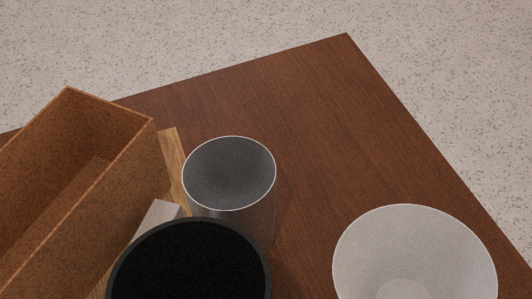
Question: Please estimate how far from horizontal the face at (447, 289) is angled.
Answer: 57 degrees

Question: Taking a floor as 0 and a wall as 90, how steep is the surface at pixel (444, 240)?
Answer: 57 degrees

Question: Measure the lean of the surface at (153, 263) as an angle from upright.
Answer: 0 degrees

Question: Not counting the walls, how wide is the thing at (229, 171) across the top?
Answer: 97mm

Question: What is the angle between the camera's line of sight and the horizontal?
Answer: 50 degrees

